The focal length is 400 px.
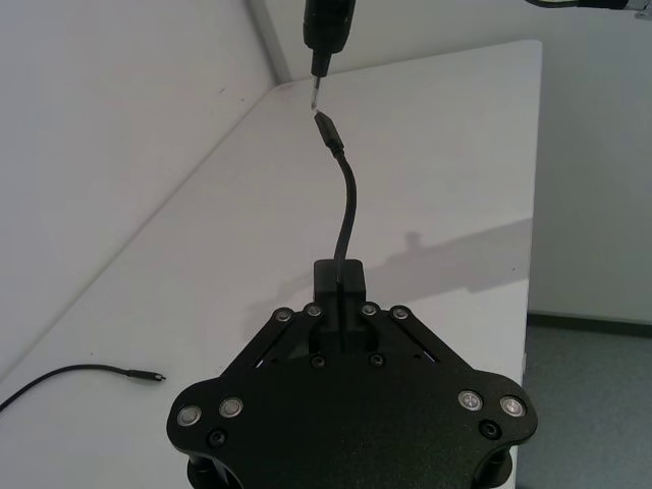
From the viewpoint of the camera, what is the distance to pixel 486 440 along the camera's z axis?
0.100 meters

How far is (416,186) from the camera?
47.4 cm

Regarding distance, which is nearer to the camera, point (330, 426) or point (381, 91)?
point (330, 426)

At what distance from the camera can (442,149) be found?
0.519 meters

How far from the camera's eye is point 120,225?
59.8cm

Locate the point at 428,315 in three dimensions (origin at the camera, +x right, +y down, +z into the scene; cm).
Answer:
(8.5, 5.7, 33.1)

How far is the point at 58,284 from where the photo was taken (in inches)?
19.90

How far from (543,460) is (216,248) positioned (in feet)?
2.909

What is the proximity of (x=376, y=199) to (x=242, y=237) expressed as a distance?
18.0 centimetres

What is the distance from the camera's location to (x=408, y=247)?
400 millimetres

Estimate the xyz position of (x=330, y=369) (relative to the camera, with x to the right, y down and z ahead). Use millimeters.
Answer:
(2, 37, 121)

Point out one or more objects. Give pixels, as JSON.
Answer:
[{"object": "plug", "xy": [328, 131]}]

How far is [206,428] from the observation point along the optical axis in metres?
0.105

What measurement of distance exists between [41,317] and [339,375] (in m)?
0.509

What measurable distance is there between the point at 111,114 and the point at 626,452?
47.63 inches

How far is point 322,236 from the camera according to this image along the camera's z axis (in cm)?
47.1

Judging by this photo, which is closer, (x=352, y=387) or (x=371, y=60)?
(x=352, y=387)
